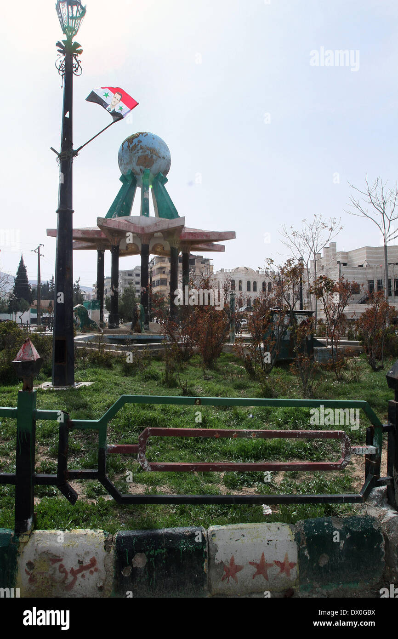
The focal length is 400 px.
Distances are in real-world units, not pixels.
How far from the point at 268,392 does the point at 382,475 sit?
2832mm

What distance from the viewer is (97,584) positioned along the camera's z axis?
2455 millimetres

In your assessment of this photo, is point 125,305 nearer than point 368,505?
No

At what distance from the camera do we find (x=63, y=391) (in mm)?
6926

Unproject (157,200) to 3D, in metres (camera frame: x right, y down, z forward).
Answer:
(-2.27, -6.48, 21.61)

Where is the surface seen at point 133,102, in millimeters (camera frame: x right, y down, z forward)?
(-1698, -5579, 10203)

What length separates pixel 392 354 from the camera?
12648 mm

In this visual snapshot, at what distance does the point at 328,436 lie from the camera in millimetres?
3078

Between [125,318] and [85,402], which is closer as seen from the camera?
[85,402]

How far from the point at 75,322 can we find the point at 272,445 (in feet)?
46.6

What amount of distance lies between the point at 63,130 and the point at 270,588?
789 cm

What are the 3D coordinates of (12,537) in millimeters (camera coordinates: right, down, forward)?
(-1168, 1364, 2484)

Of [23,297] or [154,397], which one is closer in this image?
[154,397]

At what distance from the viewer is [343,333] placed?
51.2 feet

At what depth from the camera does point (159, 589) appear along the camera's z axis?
246cm

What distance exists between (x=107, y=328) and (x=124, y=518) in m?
17.4

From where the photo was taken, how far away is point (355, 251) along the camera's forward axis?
48.5 m

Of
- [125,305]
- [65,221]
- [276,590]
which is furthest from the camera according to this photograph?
[125,305]

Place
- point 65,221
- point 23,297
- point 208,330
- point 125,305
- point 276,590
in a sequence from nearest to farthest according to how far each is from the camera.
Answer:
point 276,590 → point 65,221 → point 208,330 → point 125,305 → point 23,297

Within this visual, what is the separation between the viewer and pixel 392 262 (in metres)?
44.8

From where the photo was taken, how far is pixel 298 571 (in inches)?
103

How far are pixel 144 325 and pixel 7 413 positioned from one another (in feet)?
52.2

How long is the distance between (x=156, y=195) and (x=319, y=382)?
55.9 feet
